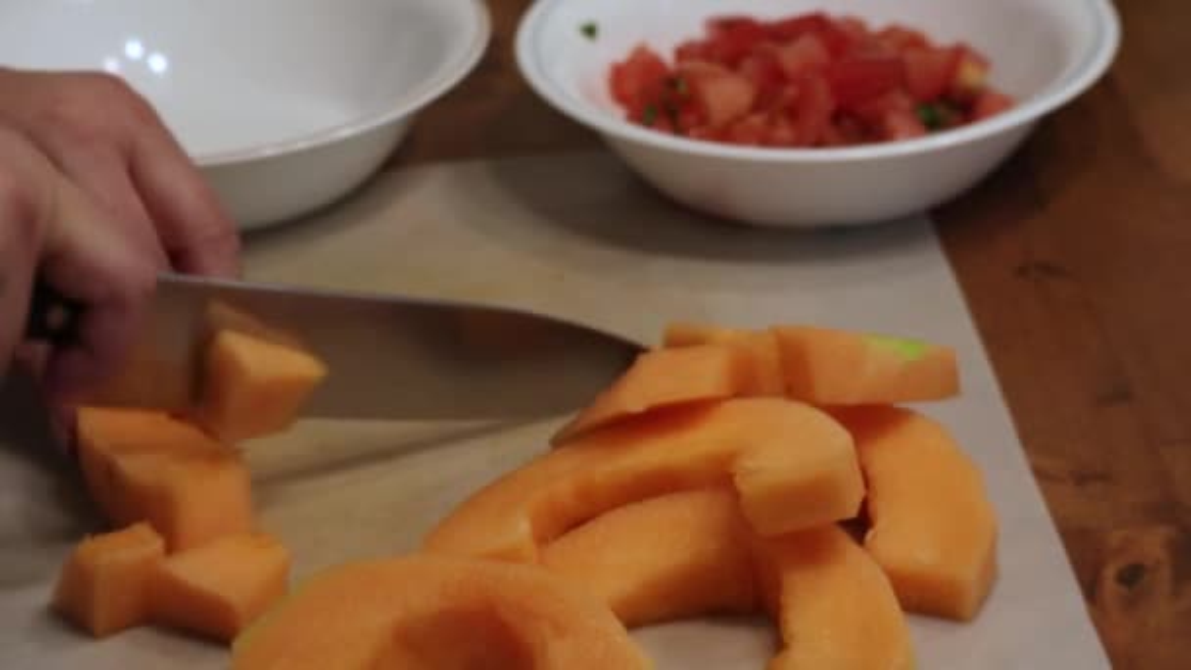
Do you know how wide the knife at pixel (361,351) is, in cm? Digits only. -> 3.7
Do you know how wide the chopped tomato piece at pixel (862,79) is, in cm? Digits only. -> 1.5
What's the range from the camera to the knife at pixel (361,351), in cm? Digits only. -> 75.4
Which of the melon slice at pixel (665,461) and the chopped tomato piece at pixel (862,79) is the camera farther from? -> chopped tomato piece
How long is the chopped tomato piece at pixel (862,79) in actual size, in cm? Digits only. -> 2.7
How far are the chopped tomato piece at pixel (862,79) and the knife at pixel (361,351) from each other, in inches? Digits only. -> 9.5
